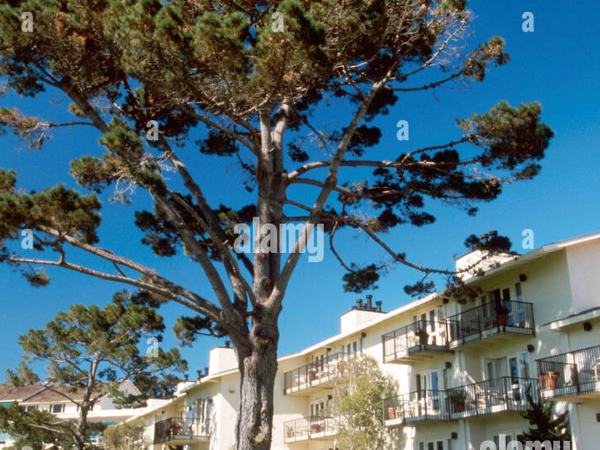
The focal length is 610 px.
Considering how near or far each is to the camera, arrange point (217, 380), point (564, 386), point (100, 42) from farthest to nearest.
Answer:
point (217, 380) → point (564, 386) → point (100, 42)

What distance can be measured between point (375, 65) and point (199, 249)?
728 centimetres

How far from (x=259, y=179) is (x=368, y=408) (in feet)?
47.8

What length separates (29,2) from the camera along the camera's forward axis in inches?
609

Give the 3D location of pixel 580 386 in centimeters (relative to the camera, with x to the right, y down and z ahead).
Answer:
(917, 532, 1996)

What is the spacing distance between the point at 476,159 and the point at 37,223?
11718mm

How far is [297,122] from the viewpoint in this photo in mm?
20051

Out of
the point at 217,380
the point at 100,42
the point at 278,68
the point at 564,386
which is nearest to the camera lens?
the point at 278,68

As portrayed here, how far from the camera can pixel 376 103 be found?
19234mm

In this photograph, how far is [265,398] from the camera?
16.2 metres

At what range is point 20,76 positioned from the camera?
16442 millimetres

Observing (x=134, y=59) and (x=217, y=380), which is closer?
(x=134, y=59)

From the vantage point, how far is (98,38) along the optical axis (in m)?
16.2

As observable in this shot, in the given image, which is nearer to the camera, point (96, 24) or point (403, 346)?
point (96, 24)

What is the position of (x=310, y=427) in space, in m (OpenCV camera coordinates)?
(0.56, 11.47, 33.72)

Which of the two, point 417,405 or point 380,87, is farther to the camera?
point 417,405

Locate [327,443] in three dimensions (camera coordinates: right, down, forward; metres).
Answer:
(1.57, 12.56, 34.19)

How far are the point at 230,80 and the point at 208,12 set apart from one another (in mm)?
1487

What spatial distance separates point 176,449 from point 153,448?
6677mm

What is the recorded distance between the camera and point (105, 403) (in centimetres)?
7121

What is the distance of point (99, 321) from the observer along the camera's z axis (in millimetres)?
31278

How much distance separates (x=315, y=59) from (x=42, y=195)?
7.24 meters

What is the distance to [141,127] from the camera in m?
17.6
